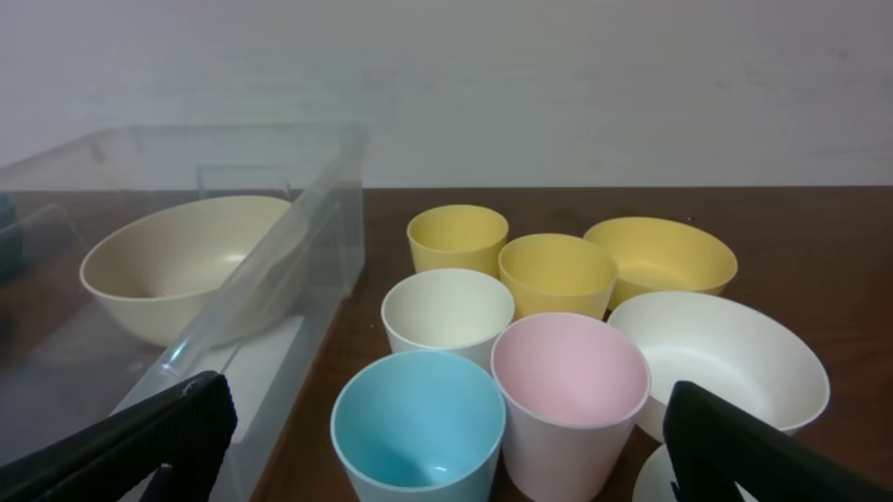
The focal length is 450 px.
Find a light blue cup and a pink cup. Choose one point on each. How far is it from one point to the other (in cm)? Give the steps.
Light blue cup: pixel (420, 405), depth ≈ 24.4 cm
Pink cup: pixel (572, 377), depth ≈ 26.1 cm
Gap across the image ≈ 8.7 cm
Depth gap = 26.1 - 24.4 = 1.7 cm
Total distance = √(gap across the image² + depth gap²) = √(8.7² + 1.7²) = 8.9 cm
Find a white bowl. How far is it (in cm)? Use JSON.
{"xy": [712, 343], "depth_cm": 32.2}
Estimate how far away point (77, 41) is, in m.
0.558
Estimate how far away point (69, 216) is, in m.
0.390
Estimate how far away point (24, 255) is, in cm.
35.5
